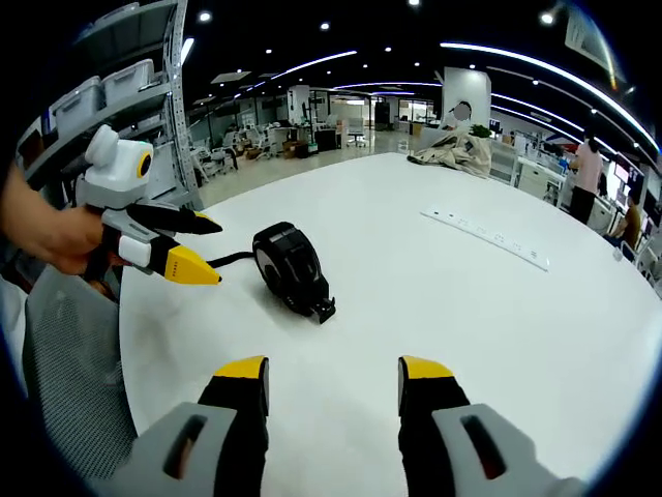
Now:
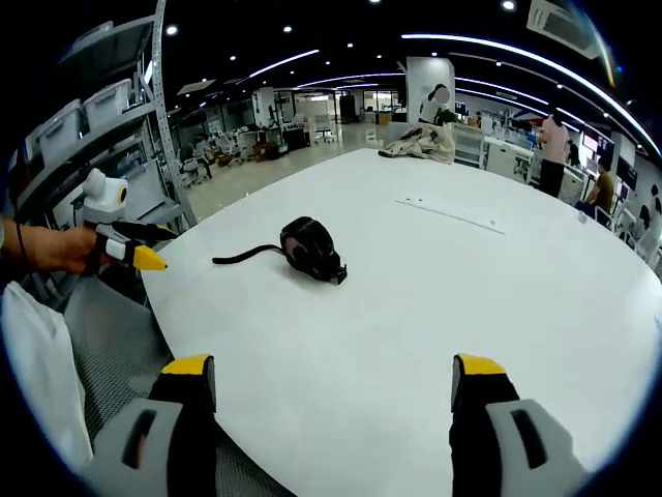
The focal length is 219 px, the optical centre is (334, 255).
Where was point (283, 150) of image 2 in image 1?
[313, 150]
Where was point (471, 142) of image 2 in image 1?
[504, 160]
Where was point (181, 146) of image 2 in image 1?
[212, 135]
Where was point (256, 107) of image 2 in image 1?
[290, 103]
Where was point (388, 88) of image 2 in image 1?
[424, 99]
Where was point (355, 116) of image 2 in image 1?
[389, 124]
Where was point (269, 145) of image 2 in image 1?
[299, 143]
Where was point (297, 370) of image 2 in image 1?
hidden
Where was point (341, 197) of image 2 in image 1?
[356, 202]
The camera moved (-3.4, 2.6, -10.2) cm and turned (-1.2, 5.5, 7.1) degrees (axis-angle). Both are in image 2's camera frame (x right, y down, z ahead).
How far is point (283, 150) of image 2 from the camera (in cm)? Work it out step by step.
In image 1: (313, 150)
Lens distortion: too large to triangulate
Estimated depth: about 435.3 cm
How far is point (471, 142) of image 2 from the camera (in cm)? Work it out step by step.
In image 1: (504, 160)
Lens distortion: too large to triangulate
Estimated depth: about 220.0 cm
